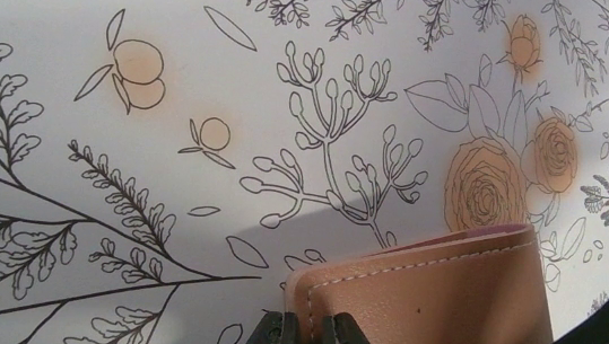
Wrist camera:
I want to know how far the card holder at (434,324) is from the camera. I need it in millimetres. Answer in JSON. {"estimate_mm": 106}
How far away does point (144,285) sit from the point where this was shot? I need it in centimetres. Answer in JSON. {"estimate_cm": 9.2}
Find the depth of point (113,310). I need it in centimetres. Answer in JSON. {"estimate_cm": 8.9}
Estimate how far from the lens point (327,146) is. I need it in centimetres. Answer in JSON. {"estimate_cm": 11.6}
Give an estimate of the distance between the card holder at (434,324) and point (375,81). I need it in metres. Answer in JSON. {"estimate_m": 0.060}
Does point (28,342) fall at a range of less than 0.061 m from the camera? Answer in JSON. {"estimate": false}
